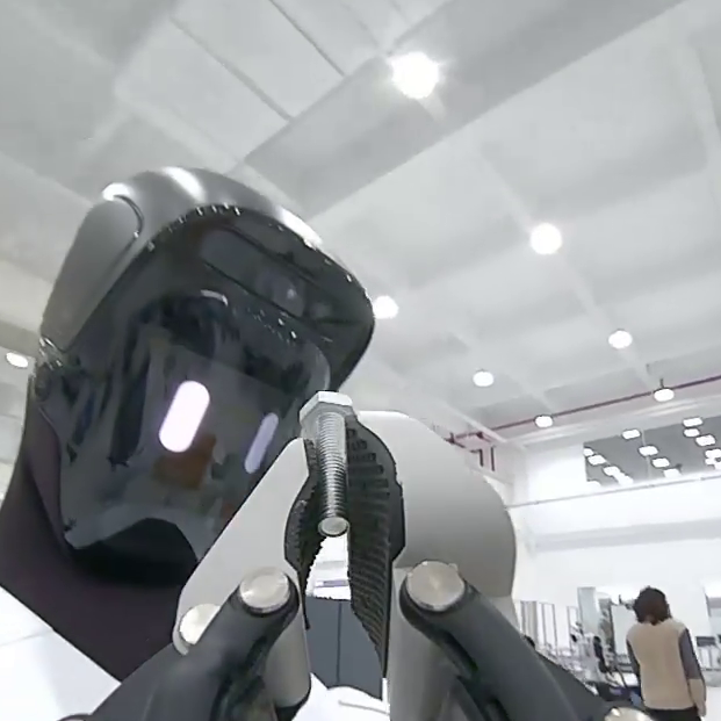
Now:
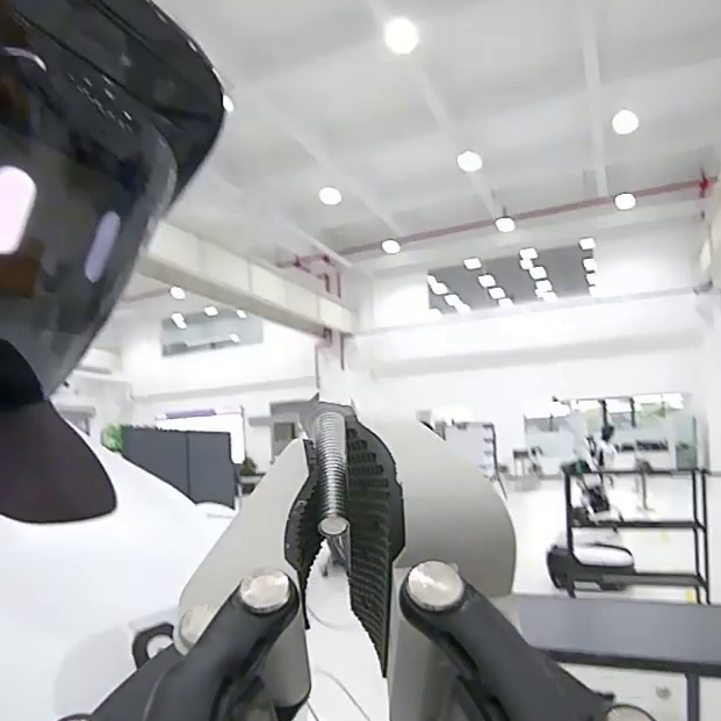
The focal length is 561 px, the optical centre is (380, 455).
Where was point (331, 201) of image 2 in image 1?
[484, 383]
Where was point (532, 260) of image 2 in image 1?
[698, 429]
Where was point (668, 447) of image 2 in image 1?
out of view
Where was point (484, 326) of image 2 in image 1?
[650, 497]
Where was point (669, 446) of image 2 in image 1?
out of view
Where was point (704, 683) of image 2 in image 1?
out of view
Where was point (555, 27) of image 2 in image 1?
[698, 214]
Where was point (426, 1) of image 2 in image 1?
[569, 208]
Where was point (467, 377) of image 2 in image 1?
[633, 552]
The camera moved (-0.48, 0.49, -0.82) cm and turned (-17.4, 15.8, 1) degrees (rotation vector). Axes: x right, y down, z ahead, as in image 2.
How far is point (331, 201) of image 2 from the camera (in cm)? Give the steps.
In image 1: (484, 383)
Lens distortion: small
Without the rotation = (484, 383) rotated by (17.4, -15.8, -1) degrees = (326, 197)
Shift in x = 326 - 331 = -5 px, too small to triangulate
Estimated depth ≈ 603.7 cm
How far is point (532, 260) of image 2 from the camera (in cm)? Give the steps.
In image 1: (698, 429)
Lens distortion: too large to triangulate
Estimated depth ≈ 705.0 cm
